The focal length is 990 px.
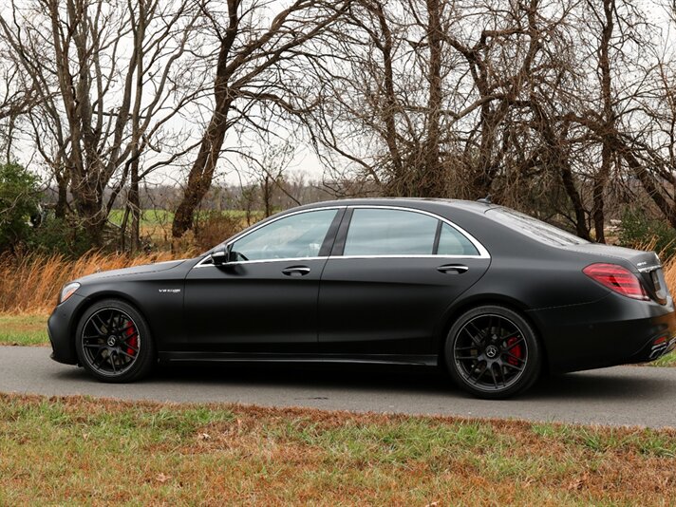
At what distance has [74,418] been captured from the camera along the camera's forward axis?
6.91 metres

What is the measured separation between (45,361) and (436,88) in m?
12.0

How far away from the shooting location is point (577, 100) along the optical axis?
20336 millimetres

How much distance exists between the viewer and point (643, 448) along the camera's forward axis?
589cm

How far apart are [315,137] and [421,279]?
714 inches

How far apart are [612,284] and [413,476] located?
2786 millimetres

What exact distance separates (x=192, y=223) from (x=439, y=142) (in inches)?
411

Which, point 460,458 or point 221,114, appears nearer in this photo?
point 460,458

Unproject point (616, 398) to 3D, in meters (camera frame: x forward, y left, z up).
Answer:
(7.85, -2.21, -1.15)

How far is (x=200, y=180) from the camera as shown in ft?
86.3

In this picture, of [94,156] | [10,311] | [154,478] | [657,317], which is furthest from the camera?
[94,156]

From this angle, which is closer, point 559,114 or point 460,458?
point 460,458

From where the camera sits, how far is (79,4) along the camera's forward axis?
24.3 meters

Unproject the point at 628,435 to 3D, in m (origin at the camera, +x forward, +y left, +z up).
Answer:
(6.10, -1.79, -1.12)

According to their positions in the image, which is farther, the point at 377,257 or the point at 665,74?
the point at 665,74

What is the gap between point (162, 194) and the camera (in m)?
25.7

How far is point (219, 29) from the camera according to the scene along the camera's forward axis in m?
25.4

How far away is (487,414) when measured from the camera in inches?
280

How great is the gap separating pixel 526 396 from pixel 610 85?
14444mm

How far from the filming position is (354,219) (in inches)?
329

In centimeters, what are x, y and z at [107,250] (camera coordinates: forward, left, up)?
(2655, 619, 9)

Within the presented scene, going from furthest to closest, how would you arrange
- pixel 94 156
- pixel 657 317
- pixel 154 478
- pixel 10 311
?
pixel 94 156 → pixel 10 311 → pixel 657 317 → pixel 154 478

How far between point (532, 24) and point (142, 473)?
54.1ft
